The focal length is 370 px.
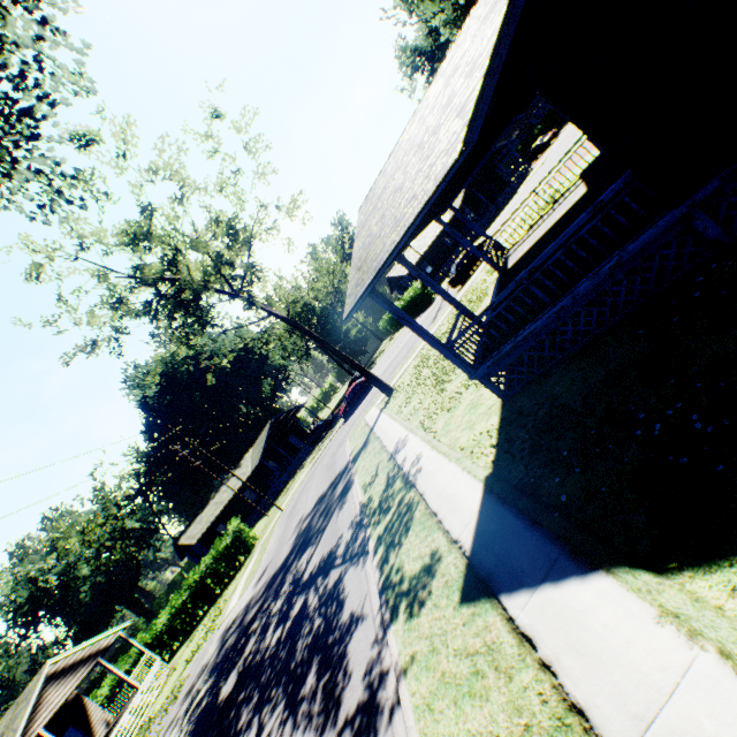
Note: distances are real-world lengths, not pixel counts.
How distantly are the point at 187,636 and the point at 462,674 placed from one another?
35894 millimetres

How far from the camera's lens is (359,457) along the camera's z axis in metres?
19.2

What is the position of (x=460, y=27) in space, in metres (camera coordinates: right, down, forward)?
(5.35, -19.95, 21.53)

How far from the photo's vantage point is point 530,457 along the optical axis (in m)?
6.88

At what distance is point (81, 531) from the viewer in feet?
156

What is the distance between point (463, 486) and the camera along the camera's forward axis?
8.06 metres

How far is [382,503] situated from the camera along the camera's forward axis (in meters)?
11.6

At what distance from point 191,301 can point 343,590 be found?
17.4 m

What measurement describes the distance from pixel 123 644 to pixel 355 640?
88.9m

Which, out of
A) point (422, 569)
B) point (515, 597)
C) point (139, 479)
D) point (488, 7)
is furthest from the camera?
point (139, 479)

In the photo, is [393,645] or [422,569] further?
[422,569]

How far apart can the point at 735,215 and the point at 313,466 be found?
3234 cm

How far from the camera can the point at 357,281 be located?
30.4 ft

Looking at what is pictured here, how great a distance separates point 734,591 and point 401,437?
12.1 metres

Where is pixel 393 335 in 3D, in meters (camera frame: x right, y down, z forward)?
(4.13, -5.48, 61.53)

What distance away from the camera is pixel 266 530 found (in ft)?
105

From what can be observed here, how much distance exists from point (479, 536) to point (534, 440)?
211 centimetres

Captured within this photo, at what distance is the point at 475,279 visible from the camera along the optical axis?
2650 centimetres

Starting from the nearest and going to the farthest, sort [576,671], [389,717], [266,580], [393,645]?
[576,671] < [389,717] < [393,645] < [266,580]

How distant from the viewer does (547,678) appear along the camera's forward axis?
3873 millimetres

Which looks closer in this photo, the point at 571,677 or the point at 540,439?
the point at 571,677

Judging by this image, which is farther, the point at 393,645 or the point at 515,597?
the point at 393,645

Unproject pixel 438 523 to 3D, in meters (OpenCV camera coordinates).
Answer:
(1.50, 3.33, 7.92)
